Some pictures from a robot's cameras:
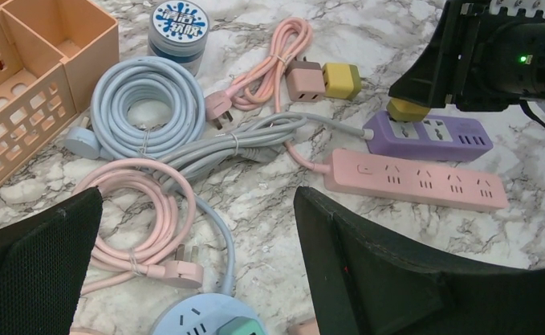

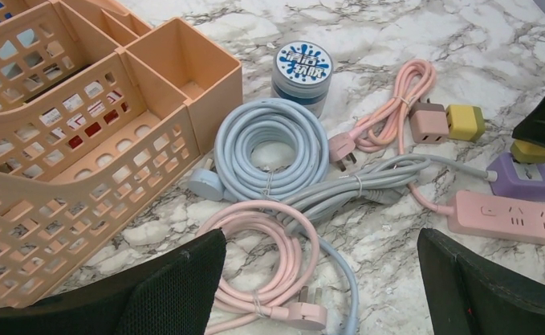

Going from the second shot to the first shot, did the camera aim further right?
yes
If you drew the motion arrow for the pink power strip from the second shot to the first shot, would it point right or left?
left
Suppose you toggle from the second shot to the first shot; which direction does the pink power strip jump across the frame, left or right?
left
